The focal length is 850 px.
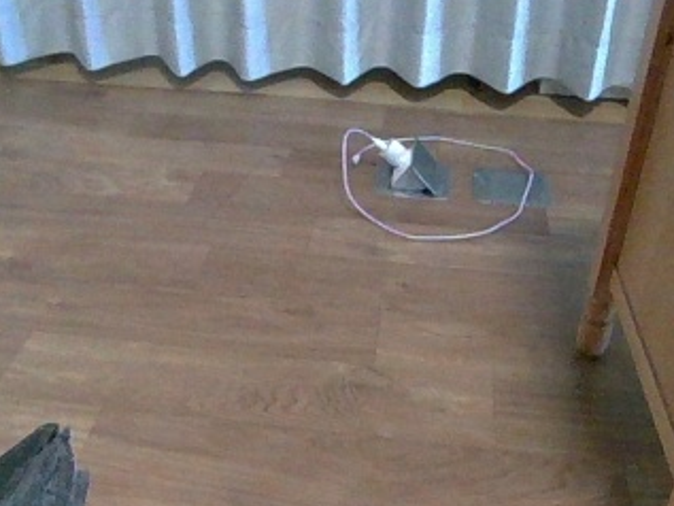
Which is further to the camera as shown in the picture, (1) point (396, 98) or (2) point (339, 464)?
(1) point (396, 98)

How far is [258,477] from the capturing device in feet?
2.747

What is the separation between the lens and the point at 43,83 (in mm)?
1724

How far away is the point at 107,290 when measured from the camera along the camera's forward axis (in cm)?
110.7

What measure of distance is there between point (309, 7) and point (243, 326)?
848 millimetres

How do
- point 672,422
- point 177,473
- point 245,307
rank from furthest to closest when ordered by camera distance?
point 245,307 → point 177,473 → point 672,422

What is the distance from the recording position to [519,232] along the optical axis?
4.195 feet

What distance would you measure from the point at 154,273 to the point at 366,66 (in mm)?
777

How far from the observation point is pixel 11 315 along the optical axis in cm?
105.3

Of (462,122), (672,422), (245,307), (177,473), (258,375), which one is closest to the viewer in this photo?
(672,422)

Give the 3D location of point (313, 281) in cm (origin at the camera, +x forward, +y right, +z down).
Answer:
(114.1, -3.1, 3.9)

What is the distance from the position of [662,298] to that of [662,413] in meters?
0.103

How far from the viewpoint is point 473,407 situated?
0.936 meters

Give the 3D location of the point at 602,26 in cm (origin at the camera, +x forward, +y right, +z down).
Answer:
(160.0, 49.7, -42.2)

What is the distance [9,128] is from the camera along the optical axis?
60.46 inches

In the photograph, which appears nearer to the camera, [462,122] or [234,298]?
[234,298]

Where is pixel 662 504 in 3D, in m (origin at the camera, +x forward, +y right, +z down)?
(0.816, 0.318, 0.246)

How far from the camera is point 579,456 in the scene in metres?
0.873

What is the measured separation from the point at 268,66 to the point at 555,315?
887mm

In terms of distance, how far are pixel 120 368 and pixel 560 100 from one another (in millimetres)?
1145

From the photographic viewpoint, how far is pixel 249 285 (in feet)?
3.707

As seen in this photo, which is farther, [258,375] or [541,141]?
[541,141]

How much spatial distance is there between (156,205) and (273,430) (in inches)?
21.11
